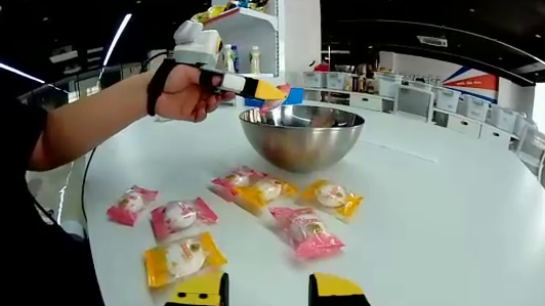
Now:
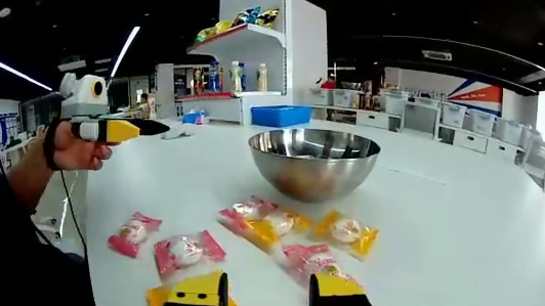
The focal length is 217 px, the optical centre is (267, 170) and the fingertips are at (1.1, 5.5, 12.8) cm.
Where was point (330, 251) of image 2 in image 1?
[314, 213]
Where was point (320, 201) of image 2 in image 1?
[306, 170]
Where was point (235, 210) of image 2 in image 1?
[226, 178]
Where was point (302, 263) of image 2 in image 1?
[289, 223]
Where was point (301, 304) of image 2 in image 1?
[287, 264]
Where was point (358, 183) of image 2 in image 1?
[343, 153]
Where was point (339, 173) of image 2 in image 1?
[324, 142]
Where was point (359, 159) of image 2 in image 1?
[342, 128]
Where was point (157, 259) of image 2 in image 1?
[153, 225]
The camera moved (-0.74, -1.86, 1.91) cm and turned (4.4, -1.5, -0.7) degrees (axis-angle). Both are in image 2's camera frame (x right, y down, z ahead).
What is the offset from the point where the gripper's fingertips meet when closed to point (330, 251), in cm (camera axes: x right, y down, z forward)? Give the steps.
Match in image 1: (314, 213)
Lens distortion: too large to triangulate
Estimated depth: about 20.1 cm
Right of the camera: about 6.3 cm
Down from the camera: about 8.2 cm
From the fingertips = (right, down, depth) - fingertips = (6.3, 8.2, 20.1) - (1.1, 5.5, 12.8) = (5.2, 2.7, 7.3) cm
Would the fingertips close on that exact spot? no
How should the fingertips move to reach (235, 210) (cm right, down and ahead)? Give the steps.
Match in image 1: (226, 178)
Lens distortion: small
With the camera's turn undone = (226, 178) rotated by (-4.4, 1.5, 0.7) degrees = (231, 194)
Shift in y = 194 - 210 = -16 px
Pixels from centre = 194 - 170 = 24 px
Depth = (focal length * move down - pixels from centre * move ahead) / shift = (217 * (-1.86) - 24 * 1.91) / (-16) = (-403.62 - 45.84) / (-16) = -449.46 / (-16) = 28.1 cm
Right of the camera: about -4.3 cm
Down from the camera: about 5.2 cm
From the fingertips = (right, down, depth) - fingertips = (-4.3, 5.2, 28.1) - (1.1, 5.5, 12.8) = (-5.4, -0.3, 15.3) cm
Would the fingertips close on that exact spot? no
